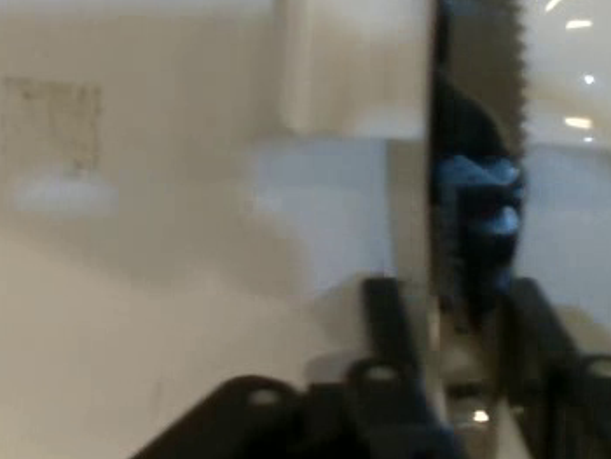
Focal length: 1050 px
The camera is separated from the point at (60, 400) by 21.7 cm.
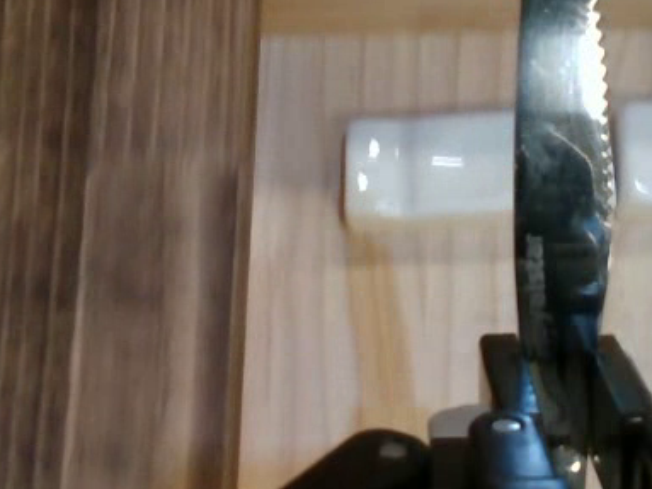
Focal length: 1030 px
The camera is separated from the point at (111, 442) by 30.4 cm.
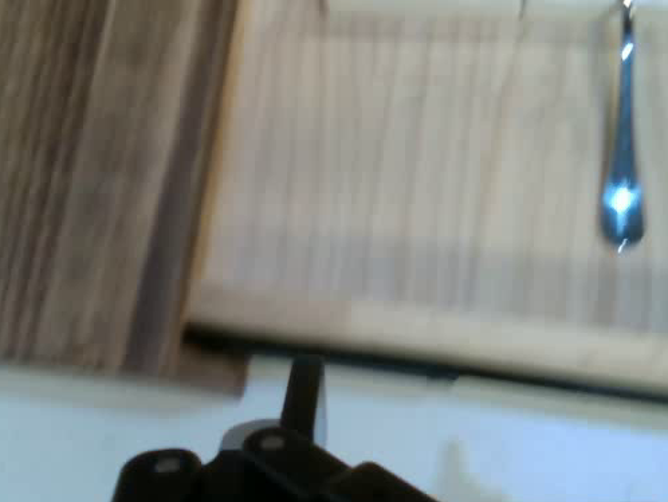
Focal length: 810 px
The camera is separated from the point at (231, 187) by 43.3 cm.
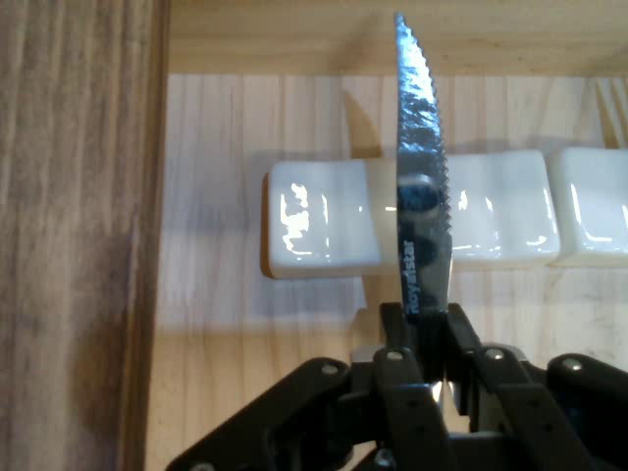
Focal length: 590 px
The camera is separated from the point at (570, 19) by 20.6 cm.
